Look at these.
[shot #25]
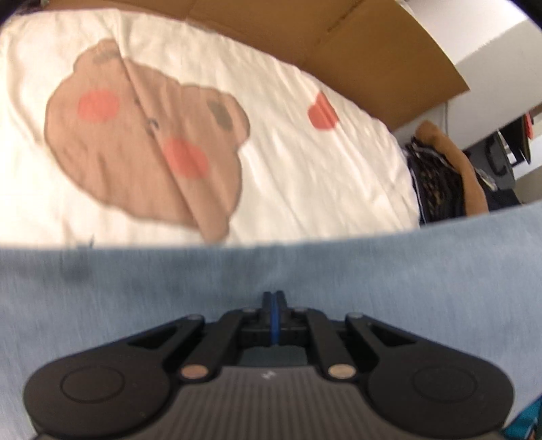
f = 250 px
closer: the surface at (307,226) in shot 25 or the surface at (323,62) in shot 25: The surface at (307,226) in shot 25.
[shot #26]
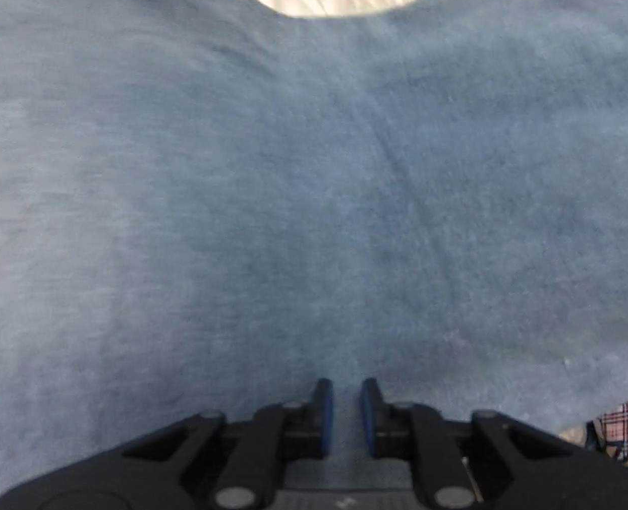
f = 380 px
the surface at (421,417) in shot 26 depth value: 0.088 m.
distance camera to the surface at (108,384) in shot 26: 0.088 m.
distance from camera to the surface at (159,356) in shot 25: 0.063 m.
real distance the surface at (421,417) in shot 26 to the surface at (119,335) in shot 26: 0.087 m.
